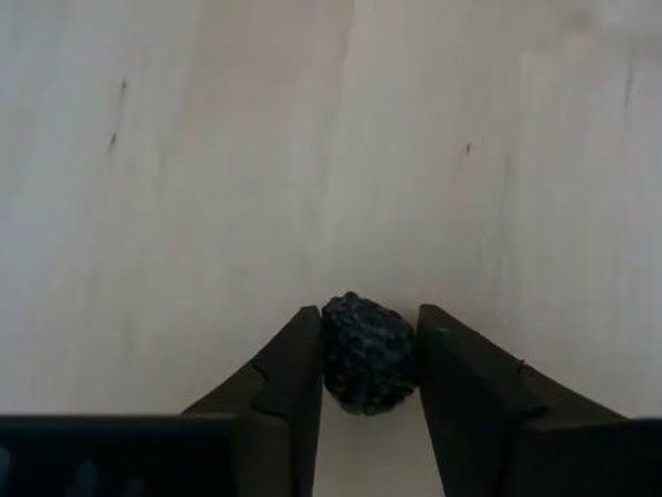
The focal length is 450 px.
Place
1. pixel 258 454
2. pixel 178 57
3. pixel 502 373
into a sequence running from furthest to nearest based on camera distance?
1. pixel 178 57
2. pixel 502 373
3. pixel 258 454

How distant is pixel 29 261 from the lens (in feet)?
0.422

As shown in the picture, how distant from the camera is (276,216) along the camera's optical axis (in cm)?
12.5

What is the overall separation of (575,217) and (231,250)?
0.092 m

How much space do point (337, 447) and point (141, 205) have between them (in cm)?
8.6

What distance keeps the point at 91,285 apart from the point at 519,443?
0.118 metres

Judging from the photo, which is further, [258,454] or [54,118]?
[54,118]

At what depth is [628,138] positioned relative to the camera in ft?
0.392

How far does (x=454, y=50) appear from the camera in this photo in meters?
0.128

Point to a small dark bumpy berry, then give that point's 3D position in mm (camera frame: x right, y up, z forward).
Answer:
(366, 354), at (7, -22, 94)

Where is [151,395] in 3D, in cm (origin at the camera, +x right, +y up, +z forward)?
(-4.9, -4.0, 11.9)

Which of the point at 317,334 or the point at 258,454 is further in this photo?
the point at 317,334

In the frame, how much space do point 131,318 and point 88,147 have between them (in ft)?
0.179

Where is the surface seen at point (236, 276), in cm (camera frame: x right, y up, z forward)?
(-2.6, -0.8, 12.3)

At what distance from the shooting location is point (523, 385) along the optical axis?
6.8 cm

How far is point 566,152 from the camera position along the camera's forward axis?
0.395 ft

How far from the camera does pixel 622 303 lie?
0.369 ft

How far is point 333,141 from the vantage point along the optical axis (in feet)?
0.416
